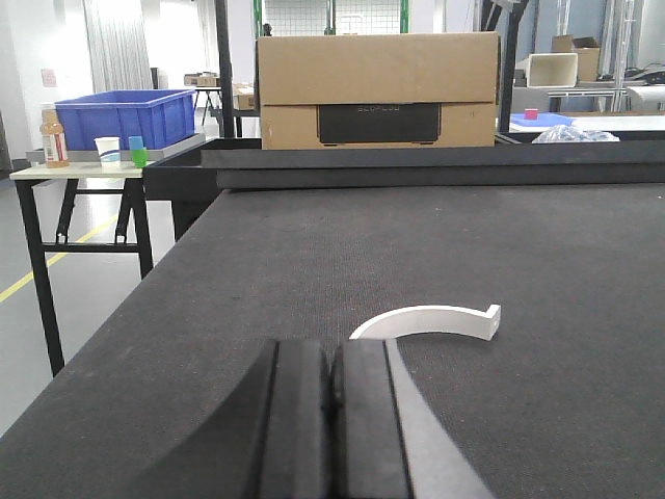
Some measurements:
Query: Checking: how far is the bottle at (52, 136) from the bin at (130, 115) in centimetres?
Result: about 24.6 cm
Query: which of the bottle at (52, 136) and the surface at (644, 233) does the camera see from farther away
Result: the bottle at (52, 136)
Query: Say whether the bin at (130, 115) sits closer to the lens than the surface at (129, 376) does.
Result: no
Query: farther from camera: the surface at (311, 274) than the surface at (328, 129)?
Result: no
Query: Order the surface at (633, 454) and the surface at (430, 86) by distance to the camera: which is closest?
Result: the surface at (633, 454)
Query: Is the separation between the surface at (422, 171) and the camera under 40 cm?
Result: no
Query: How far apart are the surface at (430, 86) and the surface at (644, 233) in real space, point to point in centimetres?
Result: about 47.8 cm
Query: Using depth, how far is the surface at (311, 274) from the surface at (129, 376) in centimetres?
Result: about 25.3 cm
